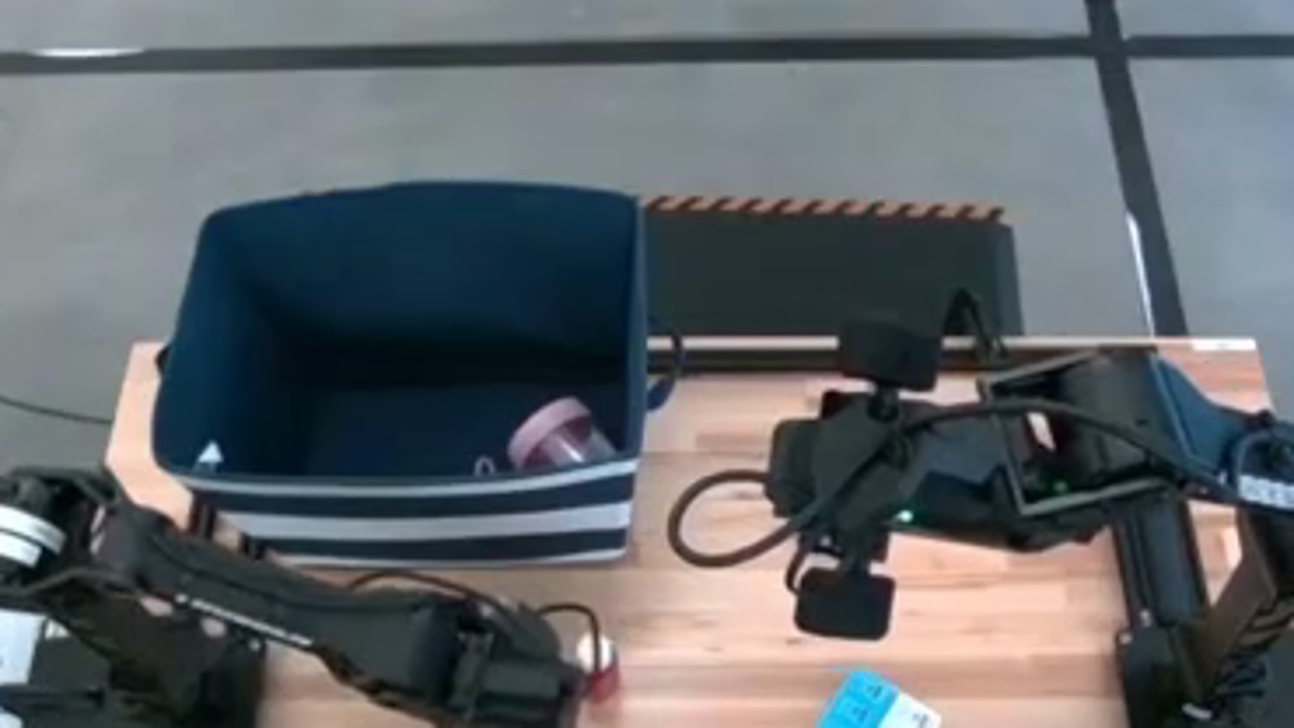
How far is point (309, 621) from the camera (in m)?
0.713
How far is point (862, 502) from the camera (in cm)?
51.4
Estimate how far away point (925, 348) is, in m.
0.650
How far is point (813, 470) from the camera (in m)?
0.590
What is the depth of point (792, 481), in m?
0.587
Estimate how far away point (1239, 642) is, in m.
0.821
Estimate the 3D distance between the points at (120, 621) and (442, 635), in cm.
25.2
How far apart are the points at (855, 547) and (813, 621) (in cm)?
5.1
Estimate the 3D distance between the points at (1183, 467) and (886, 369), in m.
0.183
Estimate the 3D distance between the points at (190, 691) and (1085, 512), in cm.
72.8
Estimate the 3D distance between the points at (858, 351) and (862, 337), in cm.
0.8
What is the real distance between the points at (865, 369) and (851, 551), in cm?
10.6
